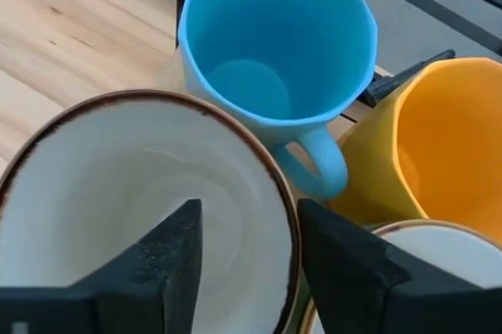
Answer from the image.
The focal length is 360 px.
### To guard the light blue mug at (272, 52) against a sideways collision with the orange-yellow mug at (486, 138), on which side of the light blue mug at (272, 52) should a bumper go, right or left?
right

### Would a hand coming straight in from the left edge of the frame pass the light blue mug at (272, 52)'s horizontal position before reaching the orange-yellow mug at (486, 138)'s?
yes

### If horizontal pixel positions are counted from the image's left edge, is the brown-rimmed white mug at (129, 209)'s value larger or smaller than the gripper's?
smaller

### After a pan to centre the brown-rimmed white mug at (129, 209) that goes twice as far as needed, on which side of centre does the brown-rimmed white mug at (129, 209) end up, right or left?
right

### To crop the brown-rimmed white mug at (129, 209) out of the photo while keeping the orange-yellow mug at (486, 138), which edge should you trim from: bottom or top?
bottom

